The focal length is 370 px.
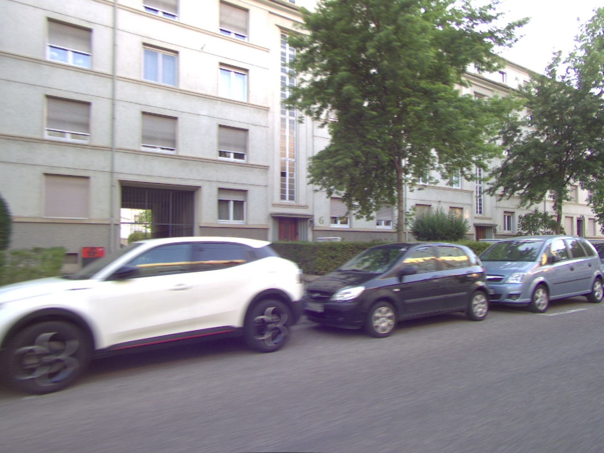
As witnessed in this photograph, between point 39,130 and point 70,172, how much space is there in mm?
1802

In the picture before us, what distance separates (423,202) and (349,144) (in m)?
17.1

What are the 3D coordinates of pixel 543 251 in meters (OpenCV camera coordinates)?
(5.35, 0.53, 8.53)

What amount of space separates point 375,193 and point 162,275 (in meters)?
11.2

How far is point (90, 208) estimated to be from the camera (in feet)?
49.0

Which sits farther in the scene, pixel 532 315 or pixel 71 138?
pixel 71 138

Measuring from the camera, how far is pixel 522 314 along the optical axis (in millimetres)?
7385

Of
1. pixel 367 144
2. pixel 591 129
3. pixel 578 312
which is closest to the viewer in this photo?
pixel 578 312

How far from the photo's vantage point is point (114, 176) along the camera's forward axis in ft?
50.6

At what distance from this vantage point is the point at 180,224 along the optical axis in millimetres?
19414

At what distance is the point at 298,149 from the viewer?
2091 centimetres

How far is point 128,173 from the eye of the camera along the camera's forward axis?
1573 centimetres

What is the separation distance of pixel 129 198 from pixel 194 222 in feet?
24.6

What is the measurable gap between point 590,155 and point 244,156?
15.9m

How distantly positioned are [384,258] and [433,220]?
13436 millimetres

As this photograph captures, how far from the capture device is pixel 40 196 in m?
14.1

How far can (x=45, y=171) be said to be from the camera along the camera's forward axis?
14202 millimetres

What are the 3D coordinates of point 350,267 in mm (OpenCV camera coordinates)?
(813, 672, 6340)

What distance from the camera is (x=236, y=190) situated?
18.7m

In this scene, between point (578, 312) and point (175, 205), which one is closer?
point (578, 312)

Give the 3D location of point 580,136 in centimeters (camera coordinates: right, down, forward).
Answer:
(1154, -359, 1609)

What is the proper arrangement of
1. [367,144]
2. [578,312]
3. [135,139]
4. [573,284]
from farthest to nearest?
1. [135,139]
2. [367,144]
3. [573,284]
4. [578,312]

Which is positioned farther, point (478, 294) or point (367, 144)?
point (367, 144)
